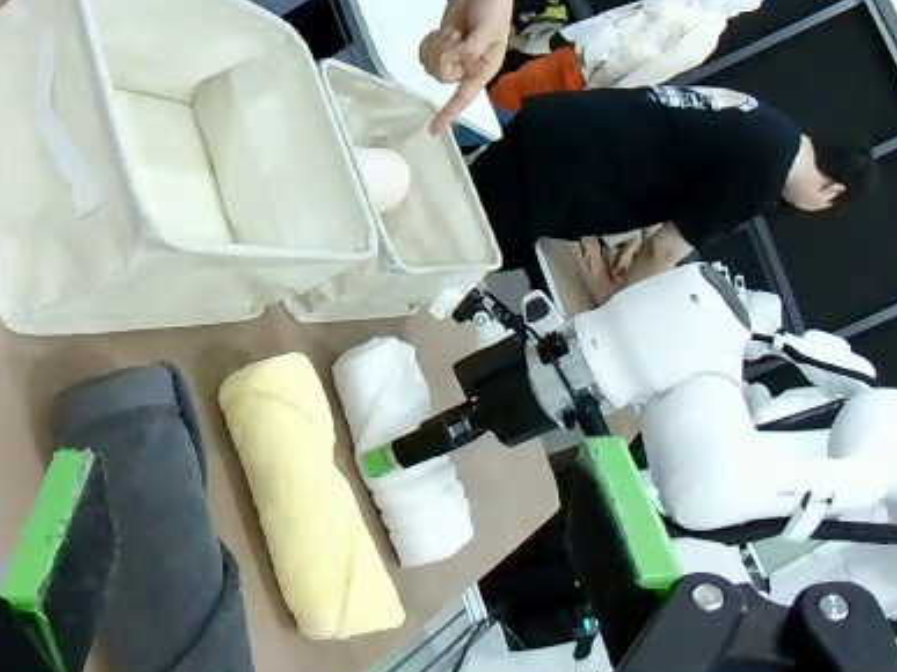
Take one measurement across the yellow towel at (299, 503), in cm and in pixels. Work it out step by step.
Actual size ≈ 7.0 cm
Edge pixels: (260, 518), (349, 486)
Size in the image = √((349 - 260)² + (518 - 486)²) = 95 px
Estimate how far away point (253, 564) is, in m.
0.582
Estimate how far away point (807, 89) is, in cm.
423.1
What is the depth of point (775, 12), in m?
4.387
